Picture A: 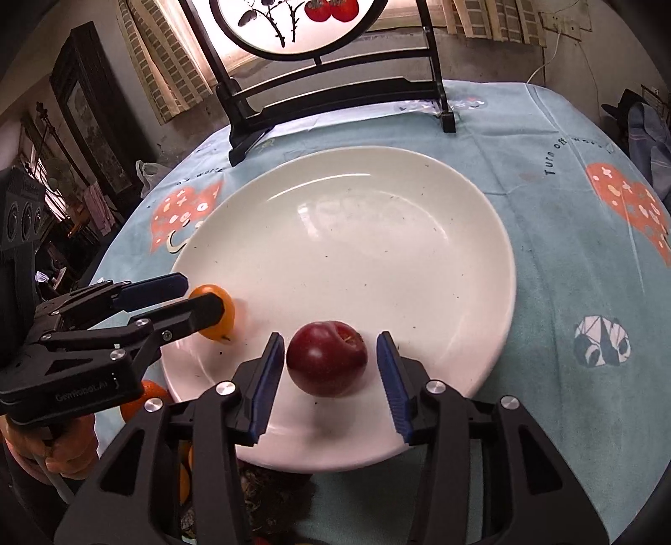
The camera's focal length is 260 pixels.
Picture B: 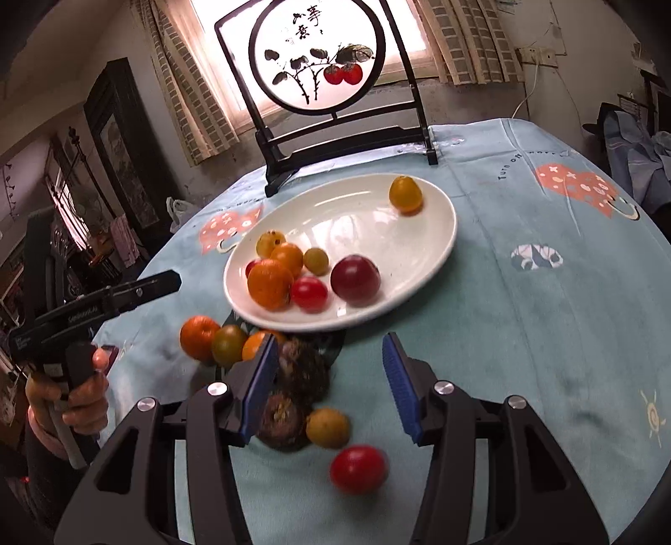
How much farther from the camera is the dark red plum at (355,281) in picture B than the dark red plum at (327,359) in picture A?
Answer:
8.6 cm
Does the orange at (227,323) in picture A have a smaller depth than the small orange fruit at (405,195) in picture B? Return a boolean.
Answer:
True
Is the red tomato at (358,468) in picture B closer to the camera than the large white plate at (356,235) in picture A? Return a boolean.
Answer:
True
